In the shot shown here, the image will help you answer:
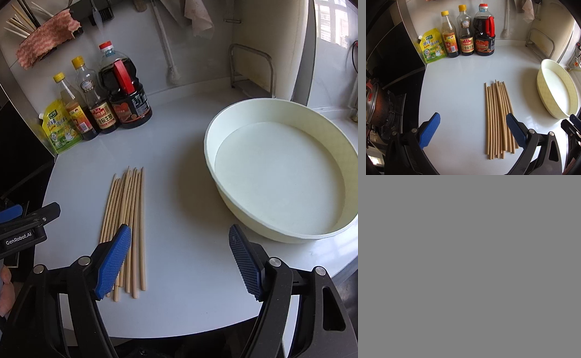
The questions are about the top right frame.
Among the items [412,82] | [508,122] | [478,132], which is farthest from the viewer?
[412,82]

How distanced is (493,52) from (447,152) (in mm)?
464

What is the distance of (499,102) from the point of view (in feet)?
0.808

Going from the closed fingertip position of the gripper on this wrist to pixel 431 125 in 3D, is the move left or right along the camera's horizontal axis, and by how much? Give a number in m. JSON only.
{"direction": "left", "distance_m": 0.049}

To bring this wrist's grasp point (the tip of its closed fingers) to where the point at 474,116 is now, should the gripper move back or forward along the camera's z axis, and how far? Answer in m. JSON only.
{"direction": "forward", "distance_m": 0.109}

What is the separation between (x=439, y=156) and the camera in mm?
176

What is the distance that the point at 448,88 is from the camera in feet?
0.983

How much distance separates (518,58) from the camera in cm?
36.8

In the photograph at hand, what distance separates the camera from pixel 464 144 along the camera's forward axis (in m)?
0.197

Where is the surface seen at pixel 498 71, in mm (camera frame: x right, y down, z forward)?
(106, -81, 327)

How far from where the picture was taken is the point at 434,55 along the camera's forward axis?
1.230 ft

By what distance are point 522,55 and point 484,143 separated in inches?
18.20

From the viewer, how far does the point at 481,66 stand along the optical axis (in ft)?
1.130

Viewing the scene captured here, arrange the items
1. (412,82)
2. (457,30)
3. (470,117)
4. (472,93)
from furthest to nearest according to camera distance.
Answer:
(412,82), (457,30), (472,93), (470,117)

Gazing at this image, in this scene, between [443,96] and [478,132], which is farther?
[443,96]

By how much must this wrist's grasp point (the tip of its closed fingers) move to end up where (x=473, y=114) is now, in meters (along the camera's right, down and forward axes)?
(0.001, 0.039, 0.112)

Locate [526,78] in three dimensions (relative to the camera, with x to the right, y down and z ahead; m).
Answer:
(0.228, -0.050, 0.297)

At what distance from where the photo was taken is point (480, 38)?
0.305 m

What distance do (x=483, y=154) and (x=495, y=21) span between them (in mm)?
565

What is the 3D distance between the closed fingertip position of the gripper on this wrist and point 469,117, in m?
0.119

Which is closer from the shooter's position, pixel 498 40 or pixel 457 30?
pixel 457 30

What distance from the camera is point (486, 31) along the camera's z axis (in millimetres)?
279

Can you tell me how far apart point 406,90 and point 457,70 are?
287 mm

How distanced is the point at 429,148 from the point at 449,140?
82 millimetres

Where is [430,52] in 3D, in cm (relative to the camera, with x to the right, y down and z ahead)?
(-22.4, -20.0, 35.8)

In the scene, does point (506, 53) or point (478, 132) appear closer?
point (478, 132)

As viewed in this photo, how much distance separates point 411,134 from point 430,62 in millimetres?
434
